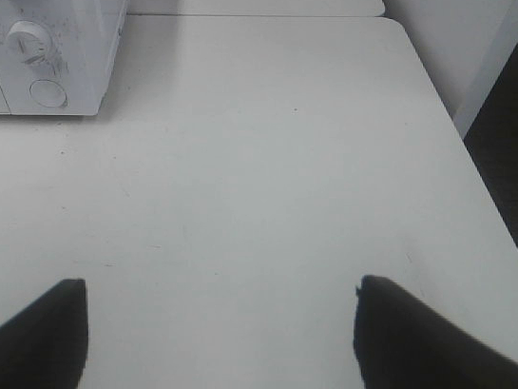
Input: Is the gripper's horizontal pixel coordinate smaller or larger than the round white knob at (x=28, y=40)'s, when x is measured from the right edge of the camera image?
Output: Smaller
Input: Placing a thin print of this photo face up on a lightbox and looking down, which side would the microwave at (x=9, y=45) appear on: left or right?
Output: Left
